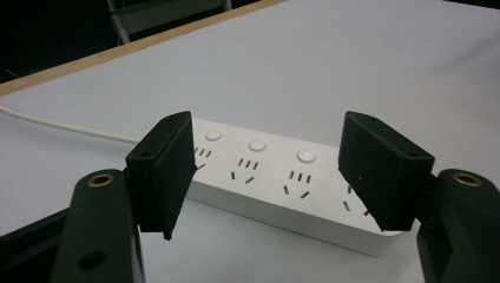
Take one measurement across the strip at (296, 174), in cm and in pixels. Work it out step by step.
Physical size ≈ 7.3 cm
Edge pixels: (281, 226), (307, 142)
Size in the image = √((307 − 281)² + (226 − 142)²) = 88 px
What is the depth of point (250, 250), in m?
0.185
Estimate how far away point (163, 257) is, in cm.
18.4
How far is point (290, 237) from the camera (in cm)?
19.1
